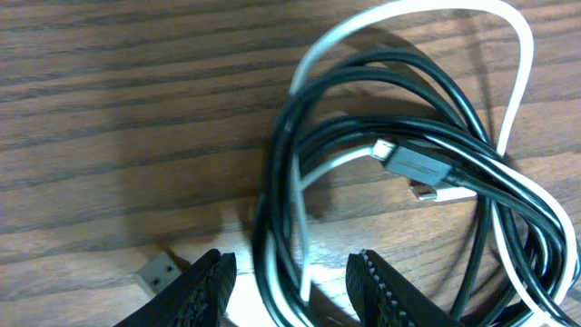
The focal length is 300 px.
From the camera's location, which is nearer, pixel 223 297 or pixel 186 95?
pixel 223 297

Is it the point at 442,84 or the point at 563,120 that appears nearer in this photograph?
the point at 442,84

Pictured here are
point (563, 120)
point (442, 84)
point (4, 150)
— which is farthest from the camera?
point (563, 120)

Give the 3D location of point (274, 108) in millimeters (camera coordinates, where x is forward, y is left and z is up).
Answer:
(106, 6, 20)

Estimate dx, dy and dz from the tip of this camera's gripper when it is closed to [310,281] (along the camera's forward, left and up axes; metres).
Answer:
(0.023, -0.008, -0.013)

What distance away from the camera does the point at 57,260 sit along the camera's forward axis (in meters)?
0.10

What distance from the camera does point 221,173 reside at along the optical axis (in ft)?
0.35

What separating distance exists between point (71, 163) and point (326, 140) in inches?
3.38

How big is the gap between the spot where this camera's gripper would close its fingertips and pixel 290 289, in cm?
1.6

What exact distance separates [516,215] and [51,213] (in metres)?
0.18

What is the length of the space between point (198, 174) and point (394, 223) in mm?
81

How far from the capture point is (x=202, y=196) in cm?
10.5

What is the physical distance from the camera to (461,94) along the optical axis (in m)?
0.11

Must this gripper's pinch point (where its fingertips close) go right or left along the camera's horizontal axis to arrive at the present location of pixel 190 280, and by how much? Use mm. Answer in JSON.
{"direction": "left", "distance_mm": 23}

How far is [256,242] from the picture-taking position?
104 millimetres

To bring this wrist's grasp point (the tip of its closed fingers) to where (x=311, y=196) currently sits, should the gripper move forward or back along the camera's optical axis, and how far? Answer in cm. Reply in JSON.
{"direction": "forward", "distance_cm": 1.9}

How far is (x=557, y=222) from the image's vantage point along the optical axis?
0.391 feet

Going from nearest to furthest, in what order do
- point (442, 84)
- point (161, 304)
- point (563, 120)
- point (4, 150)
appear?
point (161, 304)
point (4, 150)
point (442, 84)
point (563, 120)

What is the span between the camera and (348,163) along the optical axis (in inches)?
4.53

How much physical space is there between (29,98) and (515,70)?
0.18 meters

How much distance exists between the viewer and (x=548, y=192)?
5.46 inches

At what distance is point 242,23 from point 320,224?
0.258 feet

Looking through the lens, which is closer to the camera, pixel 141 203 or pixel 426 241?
pixel 141 203

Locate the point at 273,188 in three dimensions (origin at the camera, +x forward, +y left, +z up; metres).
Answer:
(0.100, 0.006, -0.008)

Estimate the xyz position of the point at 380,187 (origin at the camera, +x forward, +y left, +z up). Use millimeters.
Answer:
(120, -36, -10)

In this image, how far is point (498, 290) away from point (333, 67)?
0.433 feet

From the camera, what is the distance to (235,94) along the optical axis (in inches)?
4.05
